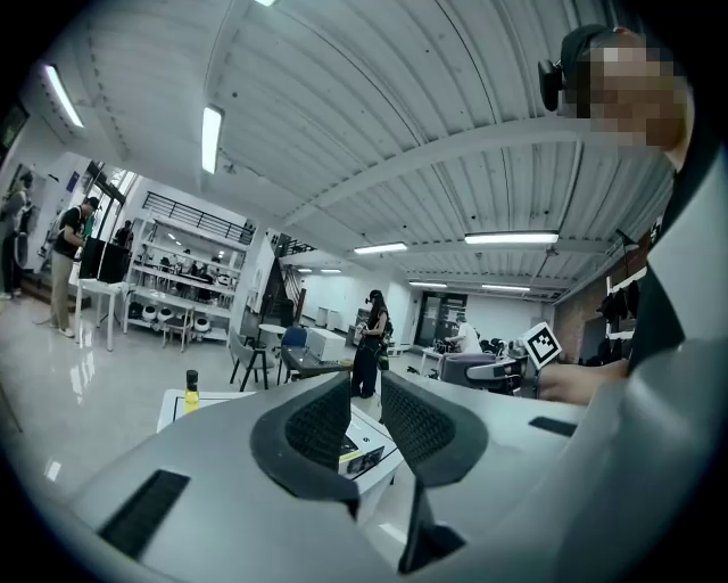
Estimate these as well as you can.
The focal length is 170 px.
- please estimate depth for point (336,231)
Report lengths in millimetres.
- 4100 millimetres
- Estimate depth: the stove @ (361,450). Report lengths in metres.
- 0.407 metres
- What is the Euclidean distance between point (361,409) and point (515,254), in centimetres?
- 417.7 centimetres
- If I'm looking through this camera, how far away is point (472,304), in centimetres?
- 490.7 centimetres
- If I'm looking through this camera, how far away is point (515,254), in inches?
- 116.5 inches
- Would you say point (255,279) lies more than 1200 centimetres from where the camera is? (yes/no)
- No
